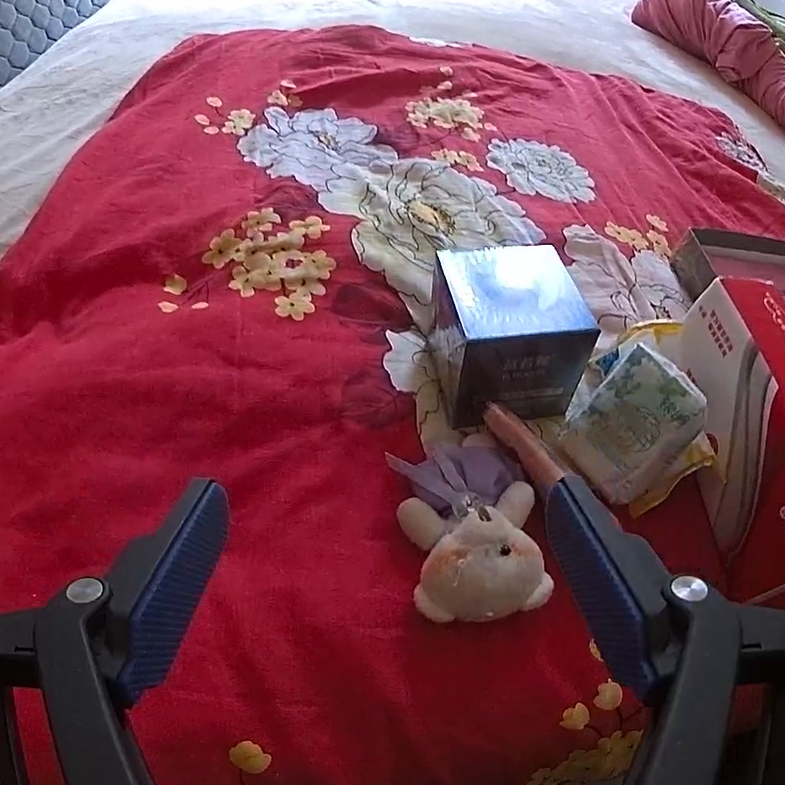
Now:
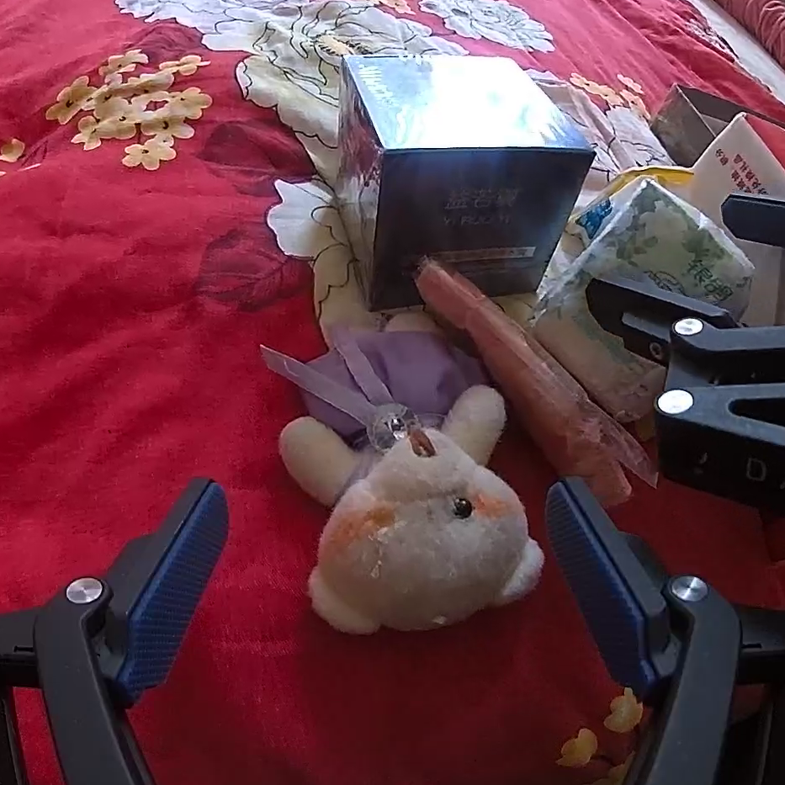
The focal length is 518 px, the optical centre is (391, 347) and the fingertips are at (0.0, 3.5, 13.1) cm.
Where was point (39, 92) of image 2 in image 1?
[194, 238]
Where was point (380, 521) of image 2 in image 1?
[459, 555]
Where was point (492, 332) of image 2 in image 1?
[529, 450]
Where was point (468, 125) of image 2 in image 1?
[519, 313]
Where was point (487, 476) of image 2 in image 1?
[521, 534]
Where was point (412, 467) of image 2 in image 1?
[478, 526]
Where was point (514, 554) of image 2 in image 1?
[535, 579]
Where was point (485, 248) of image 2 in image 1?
[529, 390]
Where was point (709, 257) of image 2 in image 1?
[675, 396]
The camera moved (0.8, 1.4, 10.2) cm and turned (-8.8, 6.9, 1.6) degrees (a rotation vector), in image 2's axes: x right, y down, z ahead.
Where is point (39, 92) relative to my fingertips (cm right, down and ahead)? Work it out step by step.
Same point in image 1: (194, 238)
Lens distortion: too large to triangulate
Estimated depth ≈ 20.8 cm
Right of the camera ≈ -19.1 cm
Down from the camera ≈ -13.9 cm
Offset = (right, down, depth) − fingertips = (-19.1, -13.9, 20.8) − (0.0, 3.5, 13.1) = (-19.1, -17.4, 7.7) cm
Would closing now pinch that exact spot? no
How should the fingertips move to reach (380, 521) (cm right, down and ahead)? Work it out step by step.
Same point in image 1: (459, 555)
Lens distortion: too large to triangulate
Estimated depth ≈ 11.6 cm
Right of the camera = (x − centre x) × depth / focal length = (380 − 391) × 11.6 / 518 = -0.2 cm
Down from the camera = (y − centre y) × depth / focal length = (521 − 347) × 11.6 / 518 = 3.9 cm
Offset = (right, down, depth) − fingertips = (-0.2, 3.9, 11.6) − (0.0, 3.5, 13.1) = (-0.2, 0.4, -1.5) cm
Would closing now pinch that exact spot? yes
